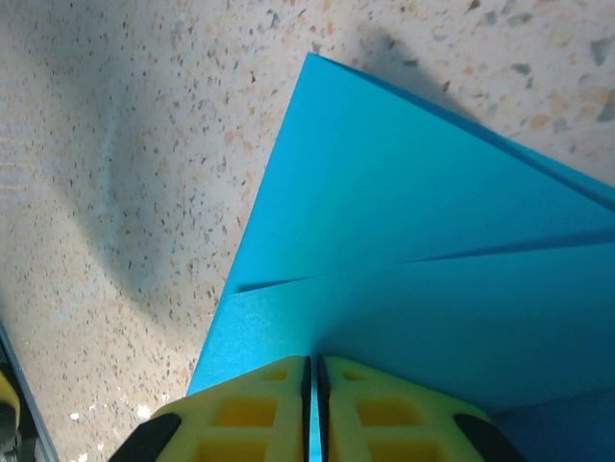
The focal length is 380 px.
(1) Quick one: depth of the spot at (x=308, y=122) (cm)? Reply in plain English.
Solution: The spot at (x=308, y=122) has a depth from the camera of 8.7 cm.
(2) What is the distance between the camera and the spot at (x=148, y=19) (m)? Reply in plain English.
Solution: The estimated depth of the spot at (x=148, y=19) from the camera is 0.137 m.
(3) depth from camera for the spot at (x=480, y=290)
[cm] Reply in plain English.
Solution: The camera sees the spot at (x=480, y=290) at a depth of 6.7 cm.
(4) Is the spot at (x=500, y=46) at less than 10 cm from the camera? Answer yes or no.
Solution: Yes
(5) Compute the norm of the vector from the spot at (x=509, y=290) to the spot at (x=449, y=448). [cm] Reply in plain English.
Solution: The real-world distance between the spot at (x=509, y=290) and the spot at (x=449, y=448) is approximately 2.8 cm.
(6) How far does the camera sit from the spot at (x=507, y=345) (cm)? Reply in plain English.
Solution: In camera coordinates, the spot at (x=507, y=345) has a depth of 6.5 cm.
